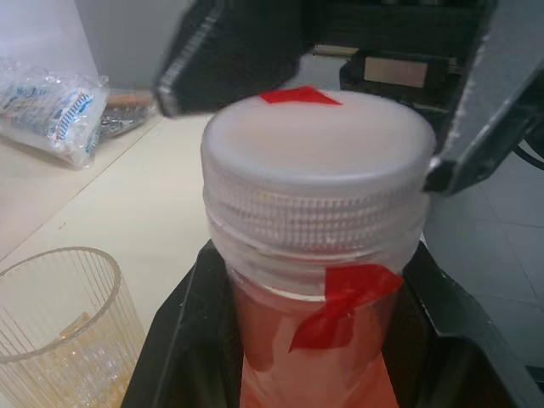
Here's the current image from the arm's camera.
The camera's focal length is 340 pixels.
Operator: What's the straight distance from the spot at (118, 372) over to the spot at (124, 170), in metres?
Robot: about 0.318 metres
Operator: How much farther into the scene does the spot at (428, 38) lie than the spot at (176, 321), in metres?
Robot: about 0.026 metres
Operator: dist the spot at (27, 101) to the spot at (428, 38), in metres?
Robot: about 0.561 metres
